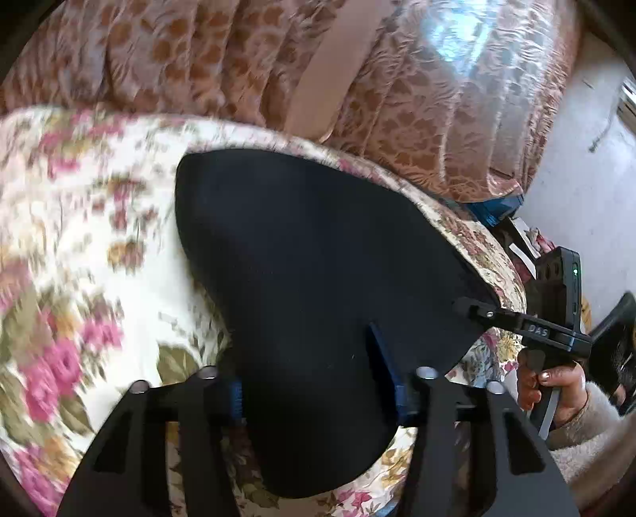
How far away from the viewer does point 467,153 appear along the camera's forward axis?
56.5 cm

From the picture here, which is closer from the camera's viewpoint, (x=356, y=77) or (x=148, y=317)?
(x=148, y=317)

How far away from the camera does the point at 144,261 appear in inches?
5.80

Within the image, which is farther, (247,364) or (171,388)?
(247,364)

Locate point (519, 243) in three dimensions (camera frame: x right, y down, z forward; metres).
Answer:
(0.831, -0.096, 0.758)

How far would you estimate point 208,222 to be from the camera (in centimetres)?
14.4

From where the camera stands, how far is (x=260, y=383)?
9.5 cm

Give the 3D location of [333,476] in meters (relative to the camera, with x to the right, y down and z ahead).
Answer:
(0.006, 0.086, 0.074)

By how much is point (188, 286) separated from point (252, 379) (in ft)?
0.297

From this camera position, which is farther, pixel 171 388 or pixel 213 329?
pixel 213 329

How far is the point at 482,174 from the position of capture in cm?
58.3

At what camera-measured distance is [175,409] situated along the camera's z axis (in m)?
0.061

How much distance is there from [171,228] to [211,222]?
0.218 ft

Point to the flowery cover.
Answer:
(80,246)

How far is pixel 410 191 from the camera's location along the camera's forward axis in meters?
0.644

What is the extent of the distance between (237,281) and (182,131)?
0.340 meters

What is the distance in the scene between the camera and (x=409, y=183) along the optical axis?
0.705 meters

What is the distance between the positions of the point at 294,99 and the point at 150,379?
21.34 inches
